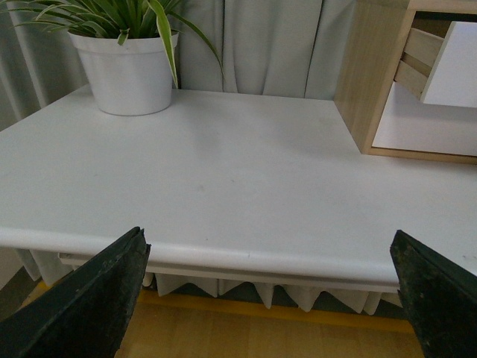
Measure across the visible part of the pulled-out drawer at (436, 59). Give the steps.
True size ≈ 7.1 cm
Edges: (436, 35), (436, 104)
Size in the image = 104 − 35 = 69 px
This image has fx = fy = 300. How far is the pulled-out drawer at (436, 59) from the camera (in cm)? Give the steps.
Distance = focal length × true size / size in the image = 300 × 7.1 / 69 = 30.9 cm
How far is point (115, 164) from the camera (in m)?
0.411
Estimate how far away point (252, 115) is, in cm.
58.5
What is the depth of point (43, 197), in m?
0.344
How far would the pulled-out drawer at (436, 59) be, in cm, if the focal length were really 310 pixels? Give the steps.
Distance = focal length × true size / size in the image = 310 × 7.1 / 69 = 31.9 cm
